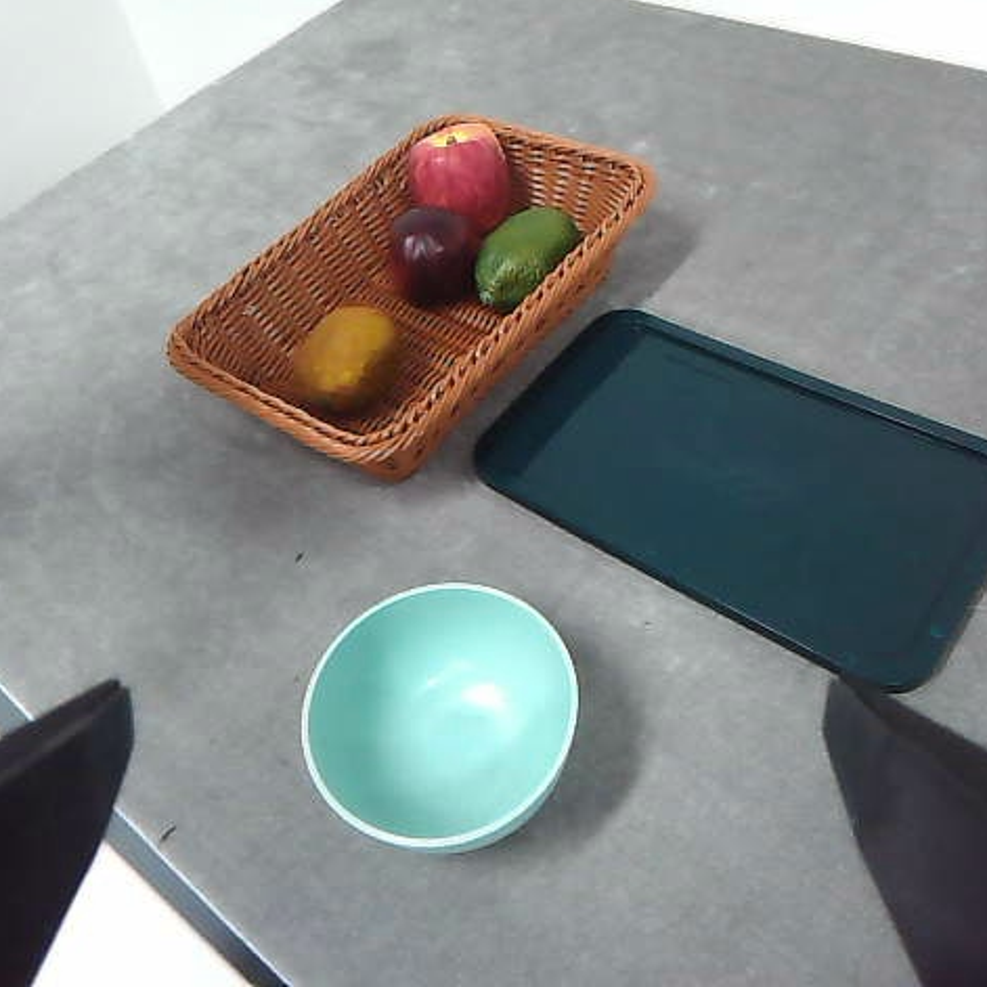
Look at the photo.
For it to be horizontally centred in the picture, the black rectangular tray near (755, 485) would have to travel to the left.
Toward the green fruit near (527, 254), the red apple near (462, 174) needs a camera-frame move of 4.0 centimetres to the right, 6.2 centimetres down and 4.2 centimetres back.
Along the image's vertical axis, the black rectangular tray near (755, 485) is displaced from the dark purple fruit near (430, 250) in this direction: down.
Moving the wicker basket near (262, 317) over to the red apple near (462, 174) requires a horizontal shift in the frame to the right.
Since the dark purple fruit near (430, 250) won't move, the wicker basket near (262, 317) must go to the right in the image to meet it.
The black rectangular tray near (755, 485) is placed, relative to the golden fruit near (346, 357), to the right in this shot.
